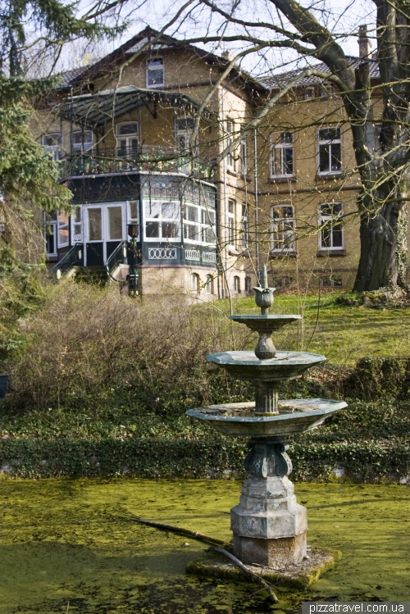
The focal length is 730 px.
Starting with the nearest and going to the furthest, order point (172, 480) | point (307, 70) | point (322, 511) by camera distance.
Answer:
point (322, 511), point (172, 480), point (307, 70)

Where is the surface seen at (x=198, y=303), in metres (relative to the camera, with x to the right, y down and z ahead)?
(-0.16, -0.07, 16.36)

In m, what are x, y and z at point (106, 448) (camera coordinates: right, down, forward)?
(-1.56, 2.24, 11.52)

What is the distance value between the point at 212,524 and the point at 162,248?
65.6 feet

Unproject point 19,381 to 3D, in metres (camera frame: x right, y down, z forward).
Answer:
(-3.48, 1.40, 13.65)

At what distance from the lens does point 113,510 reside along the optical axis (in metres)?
9.27

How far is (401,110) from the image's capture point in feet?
47.8

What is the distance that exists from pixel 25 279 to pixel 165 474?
5.98m

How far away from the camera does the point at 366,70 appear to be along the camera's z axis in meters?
16.4

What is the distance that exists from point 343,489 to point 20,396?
6562 millimetres

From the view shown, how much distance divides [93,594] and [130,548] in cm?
130

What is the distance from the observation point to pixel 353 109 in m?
19.2

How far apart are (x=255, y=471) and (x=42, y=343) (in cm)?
805

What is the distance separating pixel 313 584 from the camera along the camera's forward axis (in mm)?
6309

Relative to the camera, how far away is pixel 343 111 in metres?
24.7

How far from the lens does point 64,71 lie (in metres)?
14.7

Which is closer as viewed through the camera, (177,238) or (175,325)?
(175,325)

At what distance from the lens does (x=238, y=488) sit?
10383 mm

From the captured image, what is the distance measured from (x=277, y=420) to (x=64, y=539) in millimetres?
3132

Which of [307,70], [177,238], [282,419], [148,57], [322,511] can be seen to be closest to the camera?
[282,419]

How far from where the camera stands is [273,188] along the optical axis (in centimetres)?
3338

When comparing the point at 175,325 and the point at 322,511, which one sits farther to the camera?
the point at 175,325

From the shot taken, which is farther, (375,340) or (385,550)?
(375,340)
